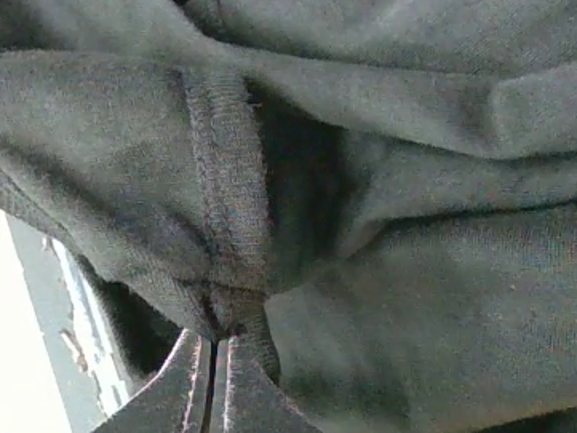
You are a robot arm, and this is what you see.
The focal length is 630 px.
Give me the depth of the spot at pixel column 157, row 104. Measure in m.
0.161
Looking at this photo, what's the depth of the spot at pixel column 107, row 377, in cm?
36.0
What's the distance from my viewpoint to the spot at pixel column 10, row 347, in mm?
455
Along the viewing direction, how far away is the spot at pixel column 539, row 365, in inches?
5.7
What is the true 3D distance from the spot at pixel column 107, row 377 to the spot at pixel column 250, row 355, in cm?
27.1
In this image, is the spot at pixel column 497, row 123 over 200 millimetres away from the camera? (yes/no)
No.
